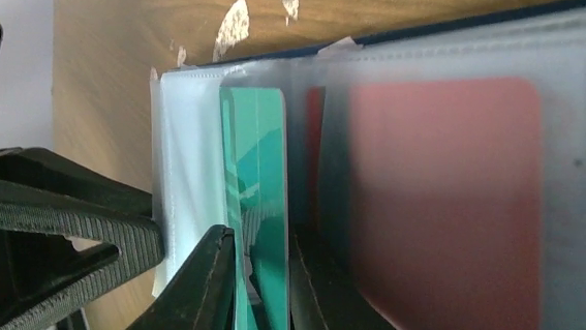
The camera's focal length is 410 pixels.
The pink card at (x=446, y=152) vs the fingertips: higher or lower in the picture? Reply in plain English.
The pink card at (x=446, y=152) is higher in the picture.
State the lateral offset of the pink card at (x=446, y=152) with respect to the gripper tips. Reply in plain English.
3.1 centimetres right or so.
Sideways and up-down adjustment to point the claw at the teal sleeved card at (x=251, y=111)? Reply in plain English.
Translate 0.2 centimetres left and 3.0 centimetres up.
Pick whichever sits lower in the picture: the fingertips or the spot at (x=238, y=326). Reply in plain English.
In the picture, the spot at (x=238, y=326) appears lower than the fingertips.
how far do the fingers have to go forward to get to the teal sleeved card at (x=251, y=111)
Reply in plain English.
Roughly 1.2 centimetres.
